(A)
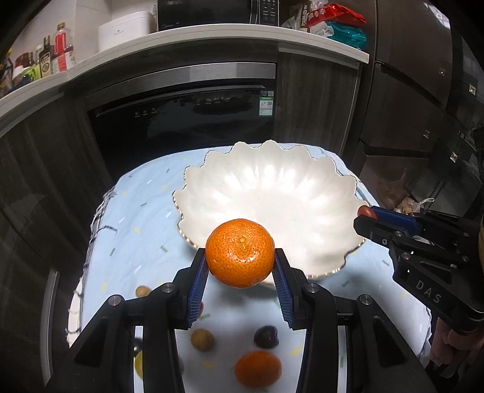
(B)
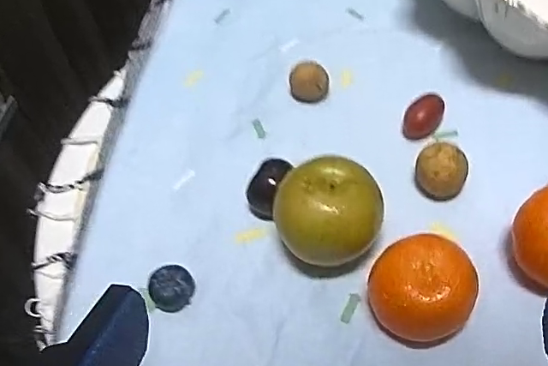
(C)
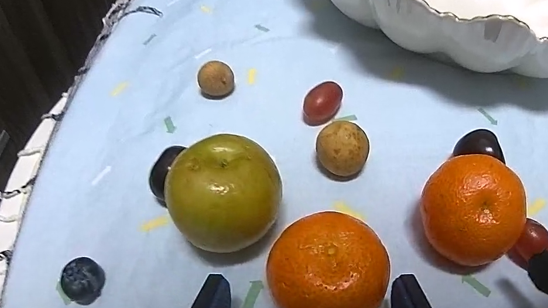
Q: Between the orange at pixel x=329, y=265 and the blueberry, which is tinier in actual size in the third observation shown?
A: blueberry
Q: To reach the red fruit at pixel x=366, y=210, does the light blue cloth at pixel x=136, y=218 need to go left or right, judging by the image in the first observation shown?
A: right
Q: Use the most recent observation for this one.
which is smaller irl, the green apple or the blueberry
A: blueberry
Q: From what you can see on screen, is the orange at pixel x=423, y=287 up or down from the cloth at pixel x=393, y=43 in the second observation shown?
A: down
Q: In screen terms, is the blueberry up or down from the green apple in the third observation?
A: down
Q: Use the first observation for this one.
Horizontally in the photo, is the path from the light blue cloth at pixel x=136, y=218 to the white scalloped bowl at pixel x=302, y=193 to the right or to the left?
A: right
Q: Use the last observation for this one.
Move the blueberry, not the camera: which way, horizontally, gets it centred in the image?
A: right
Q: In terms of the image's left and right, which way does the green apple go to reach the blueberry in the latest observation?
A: left
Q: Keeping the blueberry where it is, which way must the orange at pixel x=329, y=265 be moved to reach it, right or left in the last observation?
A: left
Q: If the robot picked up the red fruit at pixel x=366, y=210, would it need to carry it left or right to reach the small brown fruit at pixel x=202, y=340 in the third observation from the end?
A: left
